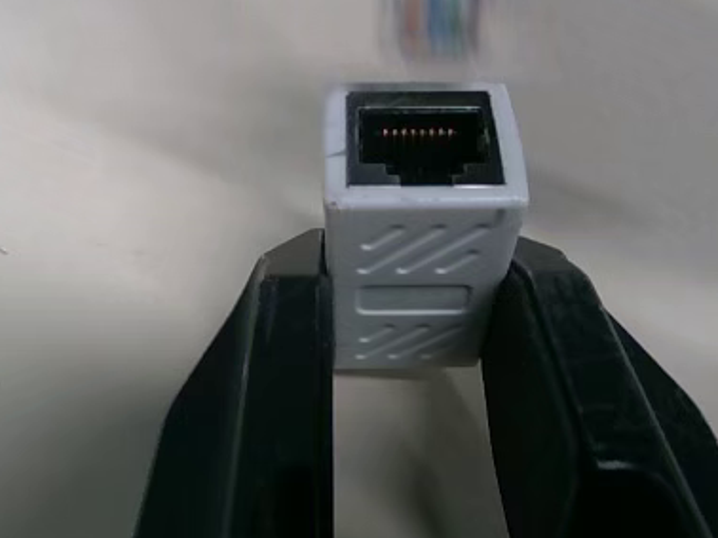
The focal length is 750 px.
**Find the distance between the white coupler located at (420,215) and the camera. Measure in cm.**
about 7.8 cm

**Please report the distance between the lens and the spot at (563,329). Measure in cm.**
about 7.5 cm

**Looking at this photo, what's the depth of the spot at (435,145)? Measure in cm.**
about 8.5 cm

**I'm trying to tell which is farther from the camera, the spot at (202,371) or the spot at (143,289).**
the spot at (143,289)

